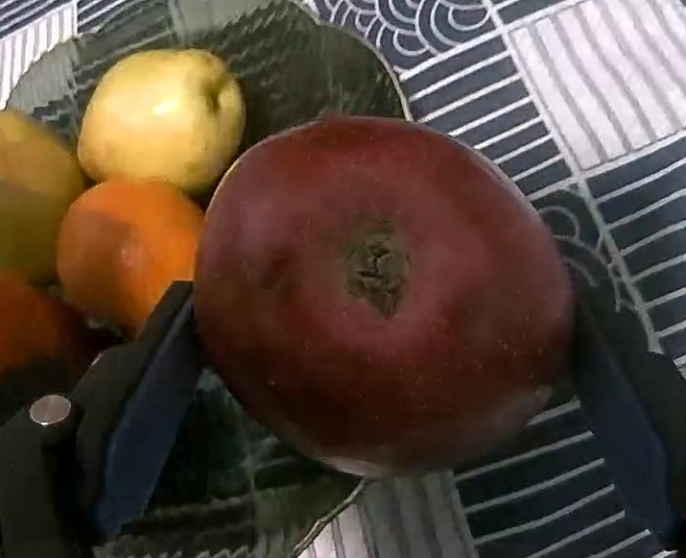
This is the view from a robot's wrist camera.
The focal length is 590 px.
The range from the camera to the spot at x=18, y=319 is 158 millimetres.
Seen from the camera, the spot at x=627, y=477 lies at a depth of 82 millimetres.
The front-to-back separation from the spot at x=188, y=328 back to the spot at x=165, y=127 is 96 millimetres.
The depth of the spot at x=495, y=286 is 92 millimetres.
The depth of the spot at x=660, y=195 is 181 millimetres.
